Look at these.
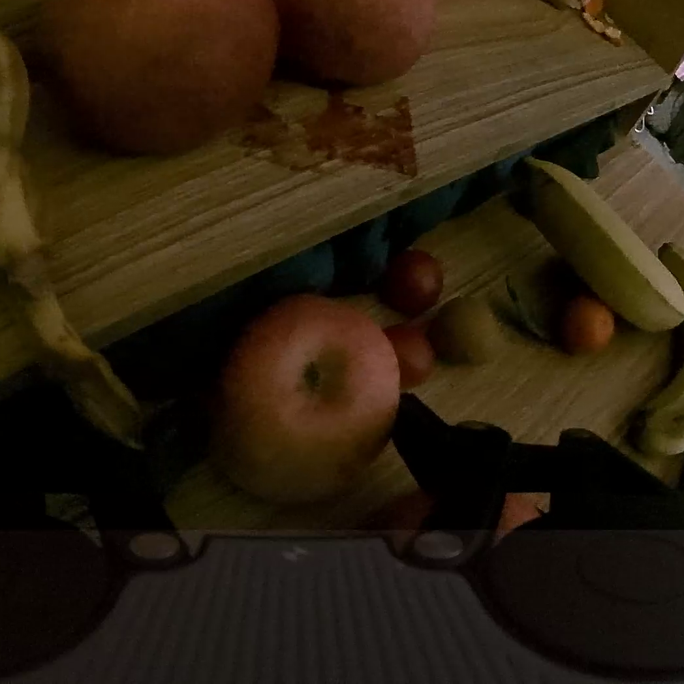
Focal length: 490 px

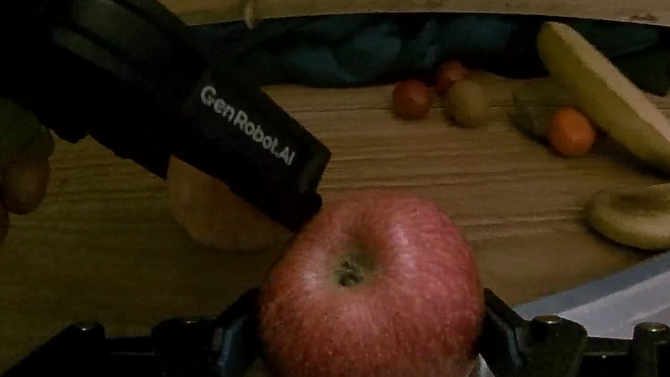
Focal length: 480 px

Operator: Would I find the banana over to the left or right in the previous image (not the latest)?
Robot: right
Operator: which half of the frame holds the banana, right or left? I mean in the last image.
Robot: right
